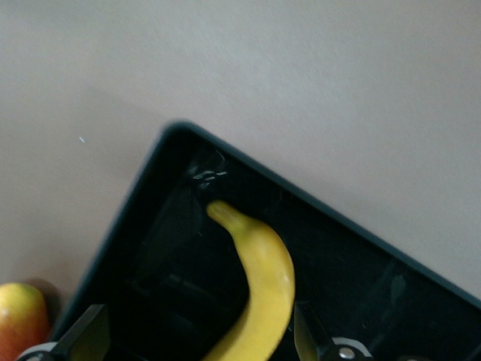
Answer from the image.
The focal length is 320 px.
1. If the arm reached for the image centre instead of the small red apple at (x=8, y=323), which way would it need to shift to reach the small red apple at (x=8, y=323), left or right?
left
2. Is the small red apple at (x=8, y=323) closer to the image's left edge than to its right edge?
yes
